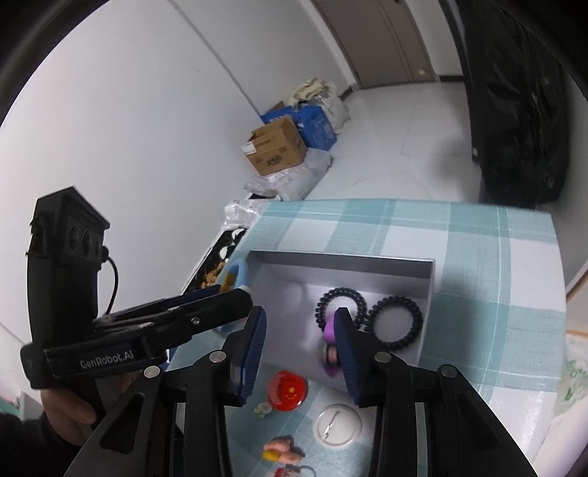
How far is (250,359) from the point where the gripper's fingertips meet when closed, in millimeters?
55

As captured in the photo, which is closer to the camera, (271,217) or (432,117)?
(271,217)

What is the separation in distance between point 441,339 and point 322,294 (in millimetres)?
129

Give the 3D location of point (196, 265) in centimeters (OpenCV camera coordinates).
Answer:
(-52.9, 5.8, 107.1)

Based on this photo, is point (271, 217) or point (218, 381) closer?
point (218, 381)

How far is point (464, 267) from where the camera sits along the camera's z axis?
17.5 cm

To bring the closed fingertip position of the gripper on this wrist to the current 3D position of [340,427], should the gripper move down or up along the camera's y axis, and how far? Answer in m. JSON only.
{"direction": "down", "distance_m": 0.107}

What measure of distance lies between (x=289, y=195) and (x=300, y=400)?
3.137ft

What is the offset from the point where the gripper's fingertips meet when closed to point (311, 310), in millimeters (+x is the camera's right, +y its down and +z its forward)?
(11, 22, 100)

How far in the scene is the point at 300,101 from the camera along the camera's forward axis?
1.168 meters

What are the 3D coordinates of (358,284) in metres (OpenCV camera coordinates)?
(0.054, 0.028, 0.205)

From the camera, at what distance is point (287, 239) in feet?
1.040

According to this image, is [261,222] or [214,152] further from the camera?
[214,152]

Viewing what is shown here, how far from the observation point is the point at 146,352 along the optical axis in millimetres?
76

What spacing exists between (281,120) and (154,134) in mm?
642

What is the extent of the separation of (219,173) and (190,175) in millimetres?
164

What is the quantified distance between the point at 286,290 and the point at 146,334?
19.1 centimetres

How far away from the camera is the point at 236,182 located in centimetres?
116.3

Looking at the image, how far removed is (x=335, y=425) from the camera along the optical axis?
0.486 ft

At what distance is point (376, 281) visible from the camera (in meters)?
0.188

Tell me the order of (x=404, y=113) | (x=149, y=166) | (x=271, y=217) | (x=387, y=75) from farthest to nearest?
(x=387, y=75) > (x=404, y=113) > (x=149, y=166) > (x=271, y=217)

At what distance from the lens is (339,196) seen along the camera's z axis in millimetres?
1000

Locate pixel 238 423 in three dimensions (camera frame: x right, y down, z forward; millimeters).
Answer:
(-65, 176, 182)

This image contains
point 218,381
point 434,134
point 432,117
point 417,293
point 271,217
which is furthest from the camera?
point 432,117

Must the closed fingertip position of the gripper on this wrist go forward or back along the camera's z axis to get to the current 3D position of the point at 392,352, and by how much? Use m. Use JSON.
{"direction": "forward", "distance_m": 0.035}

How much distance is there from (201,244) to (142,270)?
33.7 centimetres

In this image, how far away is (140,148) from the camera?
0.737 meters
